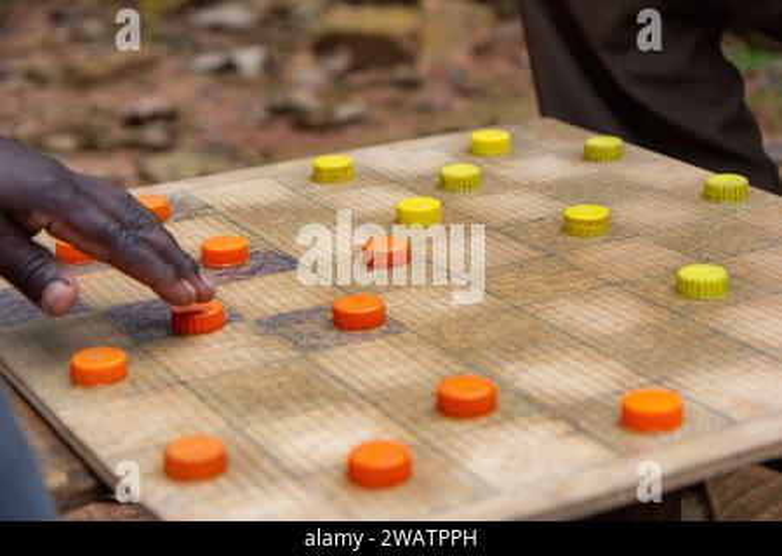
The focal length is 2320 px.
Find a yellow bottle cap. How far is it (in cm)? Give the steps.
Pixel: (702, 282)
Opposite edges: (676, 280), (727, 282)
Size in the image = √((727 − 676)² + (282 − 280)²) = 51 px
Actual size ≈ 2.9 cm
Distance from the camera = focal length × actual size ÷ size in the image = 2320 × 2.9 ÷ 51 = 131.9 cm
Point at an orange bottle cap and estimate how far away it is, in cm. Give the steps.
Pixel: (379, 464)
Opposite edges: (348, 468), (410, 461)
Size in the image = √((410 − 348)² + (468 − 461)²) = 62 px
Actual size ≈ 3.1 cm
Distance from the camera = focal length × actual size ÷ size in the image = 2320 × 3.1 ÷ 62 = 116.0 cm
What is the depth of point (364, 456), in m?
1.142
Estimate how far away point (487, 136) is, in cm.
164.4
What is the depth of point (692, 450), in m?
1.163
